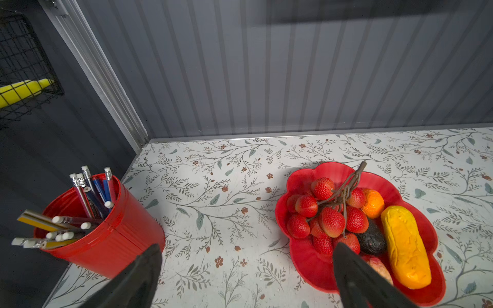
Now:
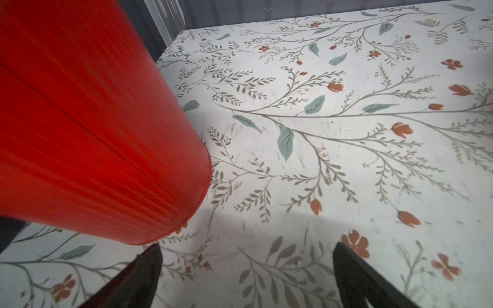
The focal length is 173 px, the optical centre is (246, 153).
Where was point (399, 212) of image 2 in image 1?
[235, 246]
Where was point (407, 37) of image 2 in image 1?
[258, 159]
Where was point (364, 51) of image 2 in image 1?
[240, 167]
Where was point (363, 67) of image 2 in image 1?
[238, 177]
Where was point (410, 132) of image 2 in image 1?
[247, 211]
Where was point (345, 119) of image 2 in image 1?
[225, 206]
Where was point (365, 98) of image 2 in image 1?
[235, 195]
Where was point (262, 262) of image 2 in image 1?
[185, 276]
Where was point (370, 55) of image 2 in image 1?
[242, 169]
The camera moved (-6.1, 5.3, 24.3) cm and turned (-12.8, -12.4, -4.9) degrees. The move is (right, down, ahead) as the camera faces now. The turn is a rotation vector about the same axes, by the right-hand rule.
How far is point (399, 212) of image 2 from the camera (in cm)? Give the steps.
Same point in image 1: (235, 246)
Lens distortion: small, but non-square pixels can throw off triangulation
Depth: about 11.6 cm
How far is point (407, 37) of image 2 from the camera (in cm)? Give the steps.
Same point in image 1: (258, 159)
Lens distortion: small, but non-square pixels can throw off triangulation
Depth: about 21.6 cm
